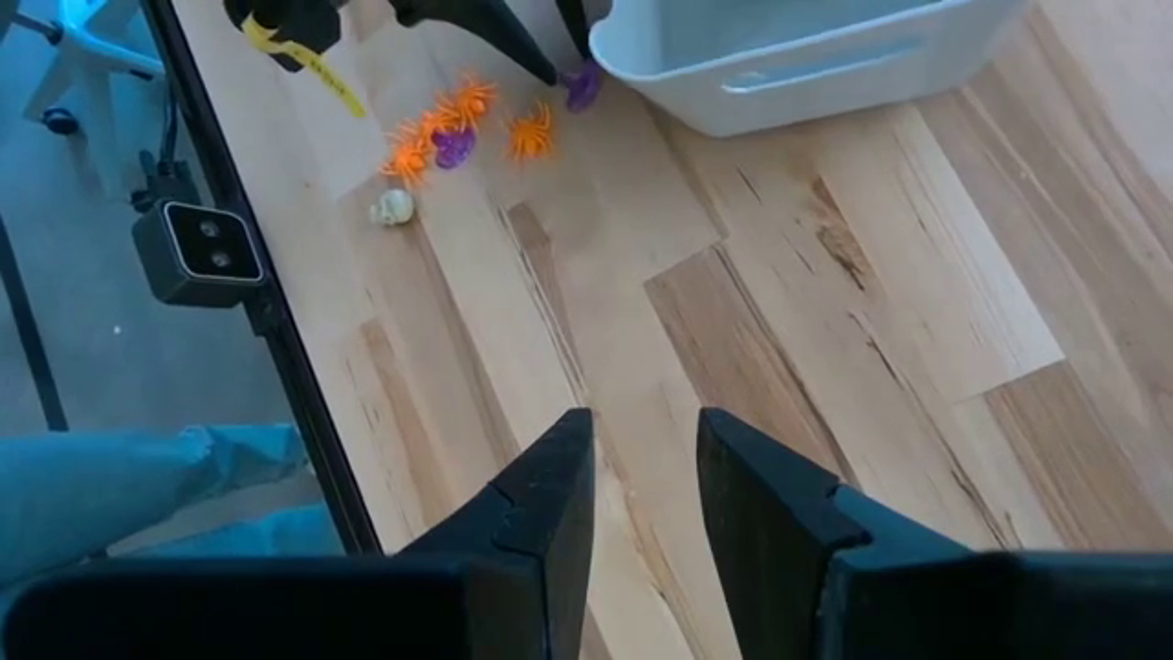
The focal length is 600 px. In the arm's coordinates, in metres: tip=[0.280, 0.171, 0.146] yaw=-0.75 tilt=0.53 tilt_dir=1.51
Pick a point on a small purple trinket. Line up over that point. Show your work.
Small purple trinket: pixel (583, 83)
Spot straight below the gripper: (747, 387)
Offset right in the image: about -0.074 m
Offset up in the image: about 0.141 m
Image right, in the arm's axes = (cos(yaw), sin(yaw)) = (cos(-0.75), sin(-0.75)) = (0.732, -0.682)
Image up, in the arm's axes = (-sin(yaw), cos(yaw)) = (0.682, 0.732)
Move = offset right * image right + offset up * image up = -0.074 * (0.732, -0.682) + 0.141 * (0.682, 0.732) = (0.042, 0.154) m
New position = tip + move = (0.280, 0.171) + (0.042, 0.154) = (0.322, 0.325) m
Distance to move = sqrt(0.042^2 + 0.154^2) = 0.160 m
Lined up before moving (within 0.02 m)? 0.160 >= 0.02, so no
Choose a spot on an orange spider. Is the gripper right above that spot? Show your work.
Orange spider: pixel (405, 165)
Spot straight below the gripper: (747, 387)
Offset right in the image: about -0.169 m
Offset up in the image: about 0.109 m
Image right, in the arm's axes = (cos(yaw), sin(yaw)) = (cos(-0.75), sin(-0.75)) = (0.732, -0.682)
Image up, in the arm's axes = (-sin(yaw), cos(yaw)) = (0.682, 0.732)
Move = offset right * image right + offset up * image up = -0.169 * (0.732, -0.682) + 0.109 * (0.682, 0.732) = (-0.049, 0.195) m
New position = tip + move = (0.280, 0.171) + (-0.049, 0.195) = (0.231, 0.366) m
Distance to move = sqrt((-0.049)^2 + 0.195^2) = 0.201 m
Lined up (within 0.02 m)? 0.201 >= 0.02, so no
